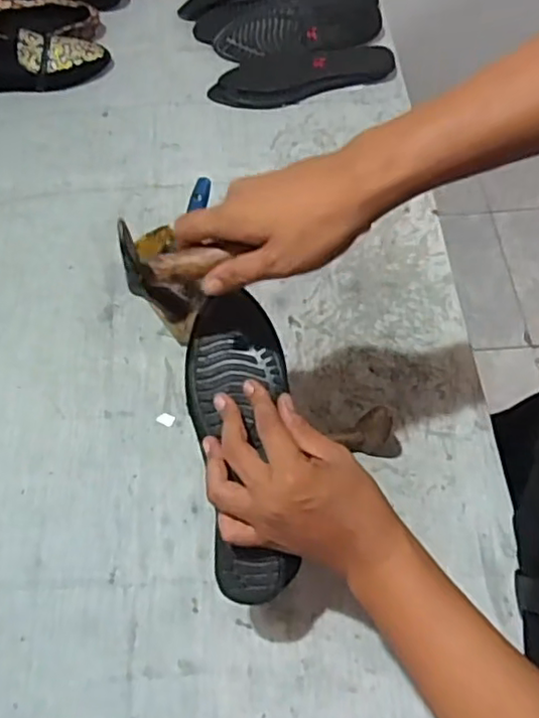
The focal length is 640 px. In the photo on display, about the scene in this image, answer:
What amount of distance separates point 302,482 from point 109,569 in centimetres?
29.2

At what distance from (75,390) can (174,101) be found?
0.459m

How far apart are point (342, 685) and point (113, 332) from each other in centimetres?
43.9

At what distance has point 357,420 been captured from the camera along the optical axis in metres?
0.710

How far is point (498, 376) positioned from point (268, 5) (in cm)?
104.5

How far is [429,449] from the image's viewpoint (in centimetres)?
70.6

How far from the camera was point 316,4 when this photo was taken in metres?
0.936

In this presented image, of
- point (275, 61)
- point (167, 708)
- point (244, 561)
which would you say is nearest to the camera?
point (244, 561)

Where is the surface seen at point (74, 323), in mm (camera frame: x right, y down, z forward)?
(-239, -46, 758)

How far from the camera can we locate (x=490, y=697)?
1.321 ft

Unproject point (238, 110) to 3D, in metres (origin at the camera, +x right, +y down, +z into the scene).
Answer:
(-0.047, -0.366, 0.899)

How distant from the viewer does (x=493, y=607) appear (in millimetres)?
640

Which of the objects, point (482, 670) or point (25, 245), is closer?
point (482, 670)

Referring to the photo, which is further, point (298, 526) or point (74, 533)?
point (74, 533)

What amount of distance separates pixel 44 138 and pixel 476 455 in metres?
0.702

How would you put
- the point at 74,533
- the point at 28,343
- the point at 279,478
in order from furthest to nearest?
the point at 28,343
the point at 74,533
the point at 279,478

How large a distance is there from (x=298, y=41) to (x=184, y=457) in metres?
0.648

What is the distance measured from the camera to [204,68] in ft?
3.067

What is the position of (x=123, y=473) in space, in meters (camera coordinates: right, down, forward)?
(-0.160, 0.120, 0.690)

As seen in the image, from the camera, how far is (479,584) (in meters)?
0.651

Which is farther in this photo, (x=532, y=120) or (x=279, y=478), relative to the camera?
(x=279, y=478)

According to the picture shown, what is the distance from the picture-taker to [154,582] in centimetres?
64.5

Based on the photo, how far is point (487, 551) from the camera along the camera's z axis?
0.660 meters
